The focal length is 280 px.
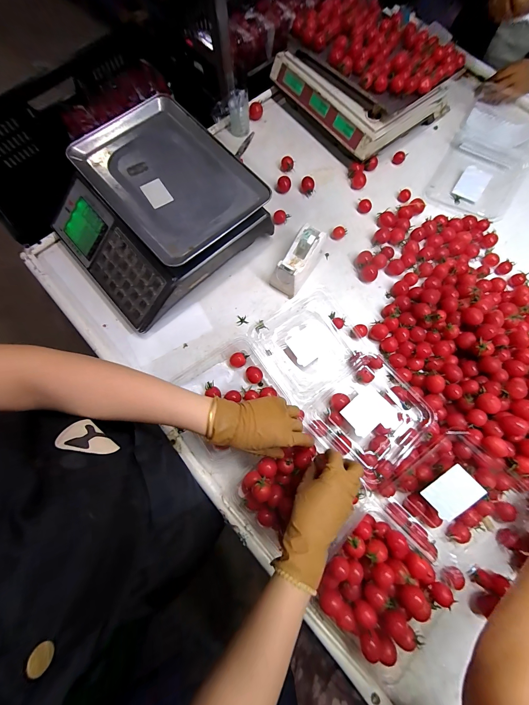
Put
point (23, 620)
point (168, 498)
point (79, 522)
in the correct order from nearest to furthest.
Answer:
point (23, 620)
point (79, 522)
point (168, 498)

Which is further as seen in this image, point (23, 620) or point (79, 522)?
point (79, 522)

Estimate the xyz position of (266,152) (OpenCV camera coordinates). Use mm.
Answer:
(4, -474, 657)

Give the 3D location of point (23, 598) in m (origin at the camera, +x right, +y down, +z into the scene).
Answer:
(-0.146, 0.149, 0.167)

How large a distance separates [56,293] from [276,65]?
27.87 inches

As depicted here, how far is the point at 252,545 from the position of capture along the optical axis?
1.480 ft

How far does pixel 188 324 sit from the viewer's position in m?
0.564

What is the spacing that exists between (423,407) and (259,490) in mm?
316

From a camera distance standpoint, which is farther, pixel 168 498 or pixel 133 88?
pixel 133 88

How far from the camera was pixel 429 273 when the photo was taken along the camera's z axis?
578mm

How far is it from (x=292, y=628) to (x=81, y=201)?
75.1 cm

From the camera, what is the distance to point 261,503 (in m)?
0.438

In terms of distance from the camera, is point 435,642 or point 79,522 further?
point 435,642

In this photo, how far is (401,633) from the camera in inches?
14.88

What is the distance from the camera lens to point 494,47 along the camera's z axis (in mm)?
722

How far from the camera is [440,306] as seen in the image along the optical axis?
0.534m

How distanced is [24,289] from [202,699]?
81.48 inches

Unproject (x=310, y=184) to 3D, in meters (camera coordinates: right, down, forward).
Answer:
(0.103, -0.379, 0.624)

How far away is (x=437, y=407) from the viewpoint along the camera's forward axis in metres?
0.489

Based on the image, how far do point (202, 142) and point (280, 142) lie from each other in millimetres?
225

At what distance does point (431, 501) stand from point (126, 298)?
0.634m

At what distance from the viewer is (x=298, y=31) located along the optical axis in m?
0.606

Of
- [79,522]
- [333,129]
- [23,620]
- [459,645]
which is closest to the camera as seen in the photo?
[23,620]
